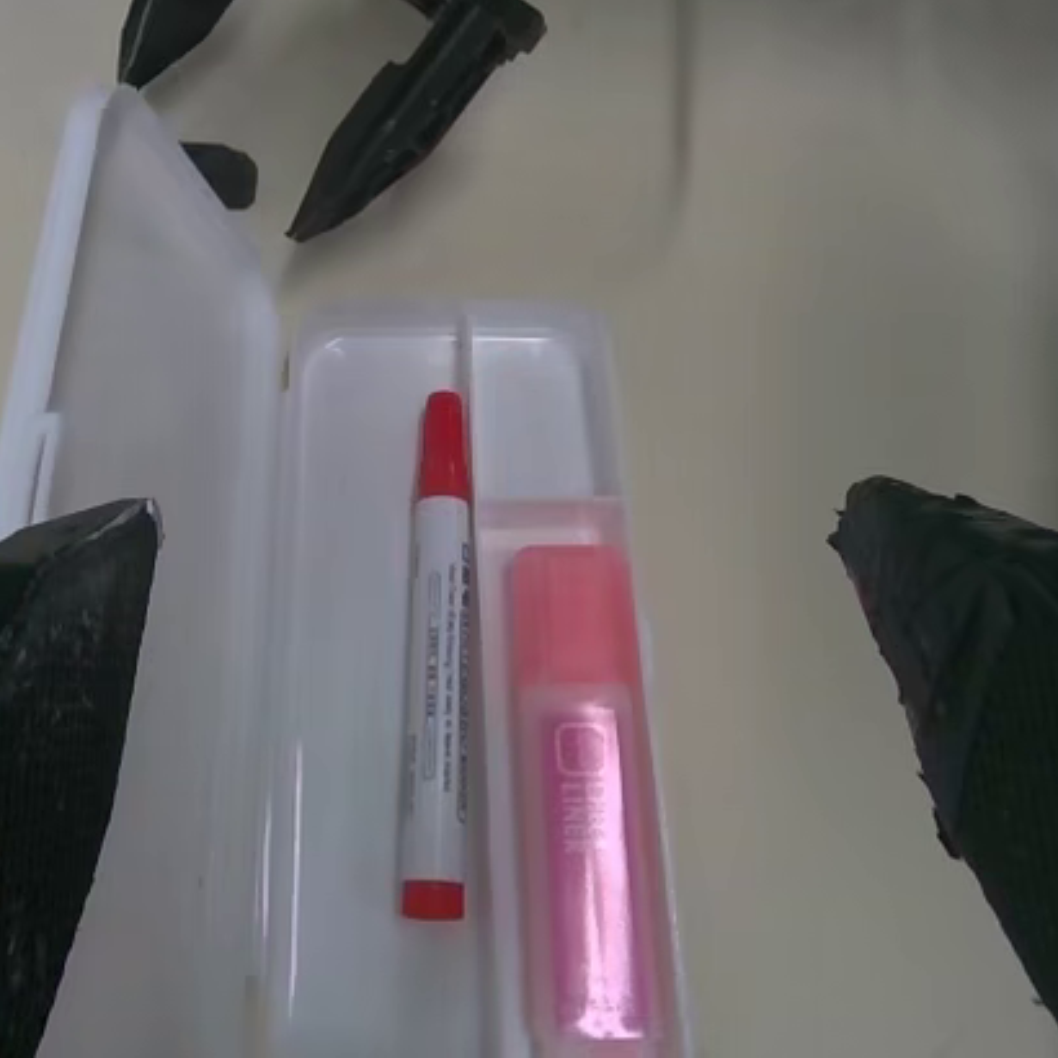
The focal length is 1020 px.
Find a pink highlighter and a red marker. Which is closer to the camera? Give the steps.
Pink highlighter: pixel (584, 814), depth ≈ 21.6 cm
Red marker: pixel (437, 669), depth ≈ 24.0 cm
Compare the depths: 21.6 < 24.0
Closer to the camera: pink highlighter
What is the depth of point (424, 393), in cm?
27.5
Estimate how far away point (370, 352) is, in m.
0.280
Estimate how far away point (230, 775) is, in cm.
22.5
